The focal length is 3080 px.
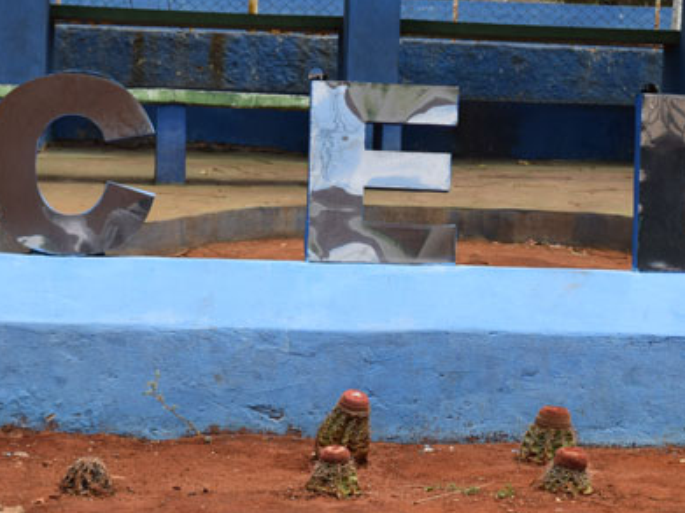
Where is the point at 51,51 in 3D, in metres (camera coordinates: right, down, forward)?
(-2.90, -2.04, 30.82)

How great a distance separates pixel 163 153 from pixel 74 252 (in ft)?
36.1

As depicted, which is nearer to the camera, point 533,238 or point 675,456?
point 675,456

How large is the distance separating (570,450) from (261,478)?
1208 millimetres

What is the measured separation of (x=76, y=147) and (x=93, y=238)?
17.4 meters

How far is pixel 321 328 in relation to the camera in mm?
12971

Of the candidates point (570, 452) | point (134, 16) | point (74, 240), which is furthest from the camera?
point (134, 16)

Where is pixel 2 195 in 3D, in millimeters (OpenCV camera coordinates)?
(-1511, -272, 13752)

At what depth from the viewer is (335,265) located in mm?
13733

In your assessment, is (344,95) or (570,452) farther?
(344,95)

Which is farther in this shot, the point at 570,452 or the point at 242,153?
the point at 242,153

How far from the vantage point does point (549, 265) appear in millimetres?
21556

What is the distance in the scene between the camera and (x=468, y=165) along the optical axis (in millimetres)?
30697

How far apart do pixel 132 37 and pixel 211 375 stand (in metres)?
19.3

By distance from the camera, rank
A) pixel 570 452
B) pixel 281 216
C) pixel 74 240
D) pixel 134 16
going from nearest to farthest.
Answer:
1. pixel 570 452
2. pixel 74 240
3. pixel 281 216
4. pixel 134 16

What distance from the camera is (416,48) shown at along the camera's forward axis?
3219 centimetres

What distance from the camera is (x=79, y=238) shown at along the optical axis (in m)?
13.9

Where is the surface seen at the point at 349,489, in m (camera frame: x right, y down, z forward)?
(0.03, 0.85, 11.29)

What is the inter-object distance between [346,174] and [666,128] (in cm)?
147

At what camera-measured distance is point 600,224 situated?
2288 cm

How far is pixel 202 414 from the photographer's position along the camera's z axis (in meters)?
13.0

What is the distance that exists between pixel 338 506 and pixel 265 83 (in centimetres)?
2166

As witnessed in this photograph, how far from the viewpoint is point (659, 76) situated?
32.7 meters
